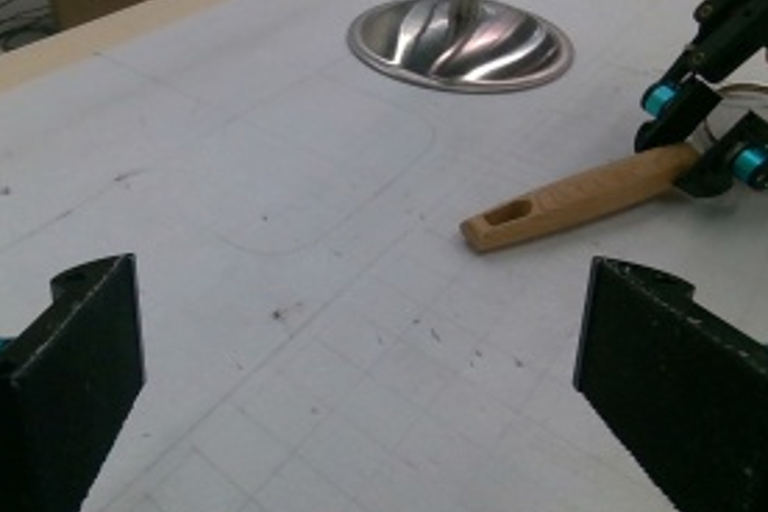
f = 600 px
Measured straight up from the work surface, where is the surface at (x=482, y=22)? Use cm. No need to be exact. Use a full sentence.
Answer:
The surface at (x=482, y=22) is 2 centimetres above the work surface.
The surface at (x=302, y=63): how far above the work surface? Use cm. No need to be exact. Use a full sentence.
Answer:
The surface at (x=302, y=63) is 0 centimetres above the work surface.
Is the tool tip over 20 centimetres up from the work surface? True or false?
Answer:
false
